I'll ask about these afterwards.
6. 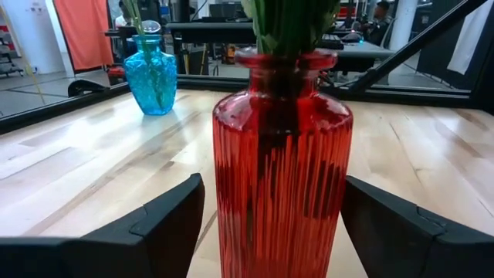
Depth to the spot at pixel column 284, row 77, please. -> 8 cm
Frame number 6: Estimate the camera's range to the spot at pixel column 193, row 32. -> 91 cm
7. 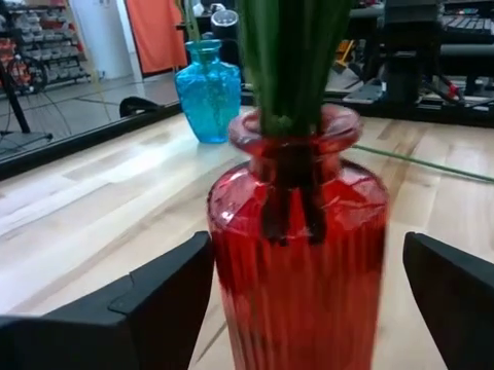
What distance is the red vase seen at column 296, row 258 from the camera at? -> 8 cm
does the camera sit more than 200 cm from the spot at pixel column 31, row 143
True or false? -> true
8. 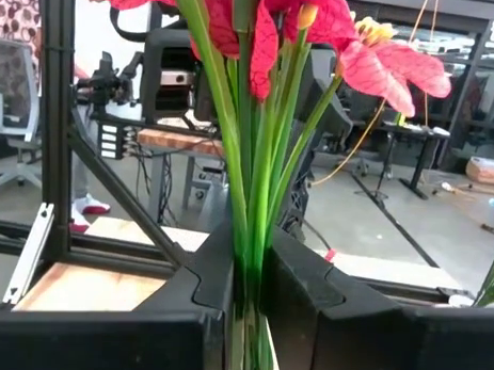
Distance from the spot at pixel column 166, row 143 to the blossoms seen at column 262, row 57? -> 153 cm
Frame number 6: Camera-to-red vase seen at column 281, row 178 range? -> 8 cm
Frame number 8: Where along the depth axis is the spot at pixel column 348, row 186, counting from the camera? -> 433 cm
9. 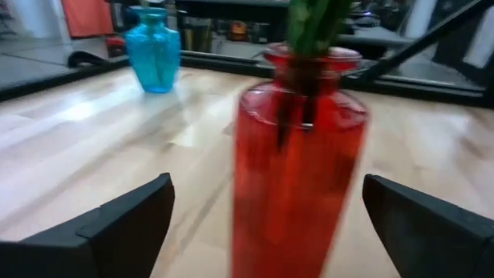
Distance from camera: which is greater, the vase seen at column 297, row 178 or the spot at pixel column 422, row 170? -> the spot at pixel column 422, row 170
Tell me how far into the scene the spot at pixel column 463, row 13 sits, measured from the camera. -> 42 cm
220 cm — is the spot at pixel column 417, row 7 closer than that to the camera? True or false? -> false
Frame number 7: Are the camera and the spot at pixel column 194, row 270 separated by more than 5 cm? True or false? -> true
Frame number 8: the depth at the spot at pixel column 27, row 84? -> 247 cm
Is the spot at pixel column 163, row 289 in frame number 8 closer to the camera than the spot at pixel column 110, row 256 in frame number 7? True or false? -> true
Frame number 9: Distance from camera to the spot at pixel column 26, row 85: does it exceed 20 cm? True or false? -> true
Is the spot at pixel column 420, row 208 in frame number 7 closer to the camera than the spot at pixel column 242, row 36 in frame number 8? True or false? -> false
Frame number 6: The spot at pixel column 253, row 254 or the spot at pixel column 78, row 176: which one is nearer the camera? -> the spot at pixel column 253, row 254
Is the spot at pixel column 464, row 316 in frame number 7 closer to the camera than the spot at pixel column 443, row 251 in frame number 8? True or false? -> true
